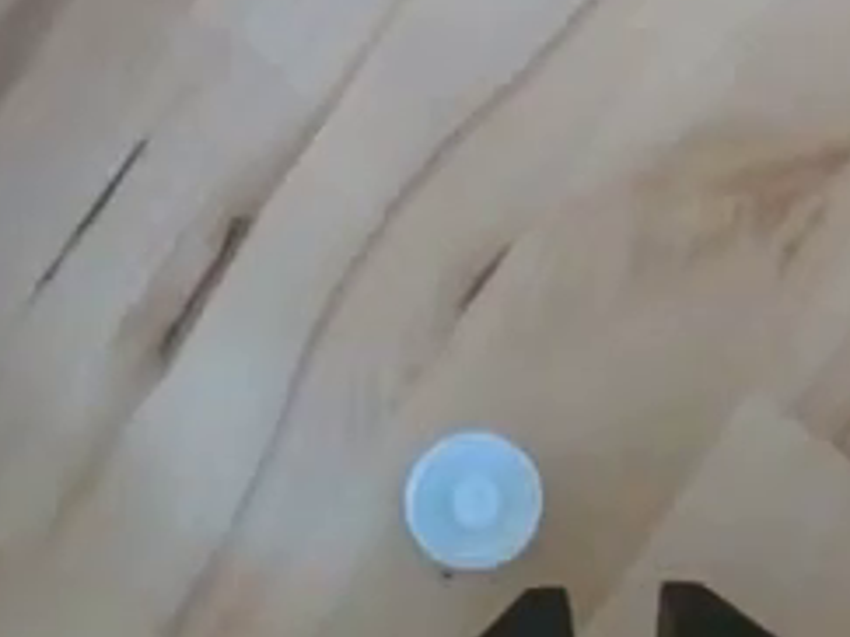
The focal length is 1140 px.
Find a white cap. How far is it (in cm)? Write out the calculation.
Pixel: (477, 481)
Edge pixels: (404, 500), (540, 500)
Apparent size = 540 - 404 = 136 px
Real size ≈ 2.1 cm
Depth = focal length · real size / apparent size = 1140 · 2.1 / 136 = 17.6 cm
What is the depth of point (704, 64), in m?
0.18
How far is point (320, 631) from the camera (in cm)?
17.5
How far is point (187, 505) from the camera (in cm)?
17.5
